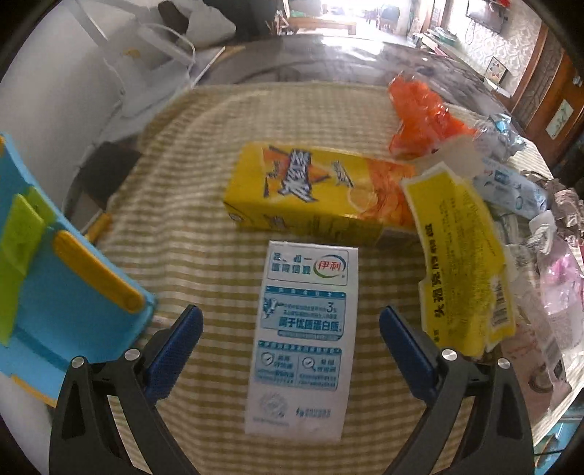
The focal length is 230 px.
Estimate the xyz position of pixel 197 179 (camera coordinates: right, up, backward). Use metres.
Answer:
(-0.090, 0.063, -0.194)

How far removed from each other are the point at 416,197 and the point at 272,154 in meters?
0.101

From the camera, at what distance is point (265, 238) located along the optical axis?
6.61 inches

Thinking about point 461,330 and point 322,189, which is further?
point 322,189

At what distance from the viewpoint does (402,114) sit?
7.40 inches

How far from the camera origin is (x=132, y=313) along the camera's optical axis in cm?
13.8

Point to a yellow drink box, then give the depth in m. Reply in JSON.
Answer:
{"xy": [314, 189], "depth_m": 0.140}

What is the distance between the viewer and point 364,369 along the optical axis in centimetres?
13.0

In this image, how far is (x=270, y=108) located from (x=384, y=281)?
0.741 ft

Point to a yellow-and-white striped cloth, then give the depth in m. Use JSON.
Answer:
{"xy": [204, 204], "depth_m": 0.182}

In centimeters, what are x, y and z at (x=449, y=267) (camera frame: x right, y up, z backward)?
(8.5, -1.1, -10.0)

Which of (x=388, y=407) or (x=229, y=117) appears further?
(x=229, y=117)

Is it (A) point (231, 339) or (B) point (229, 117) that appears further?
(B) point (229, 117)

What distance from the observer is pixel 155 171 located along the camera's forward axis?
200 millimetres

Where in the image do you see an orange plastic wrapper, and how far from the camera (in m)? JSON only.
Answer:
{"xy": [419, 113], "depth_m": 0.178}

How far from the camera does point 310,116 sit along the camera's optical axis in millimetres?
223

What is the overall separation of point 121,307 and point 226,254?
0.318 ft

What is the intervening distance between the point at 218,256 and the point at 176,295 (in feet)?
0.148

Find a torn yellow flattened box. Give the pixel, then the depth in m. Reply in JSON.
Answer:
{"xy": [460, 251], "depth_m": 0.095}

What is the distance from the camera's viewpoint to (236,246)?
0.547 feet

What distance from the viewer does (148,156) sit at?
0.205 meters
